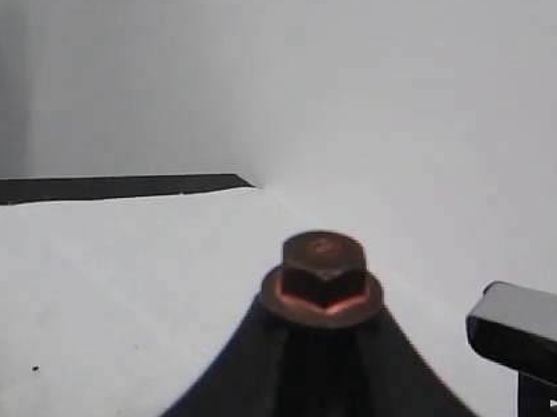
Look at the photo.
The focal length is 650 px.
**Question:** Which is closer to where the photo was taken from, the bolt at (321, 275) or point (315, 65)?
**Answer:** Going with the bolt at (321, 275).

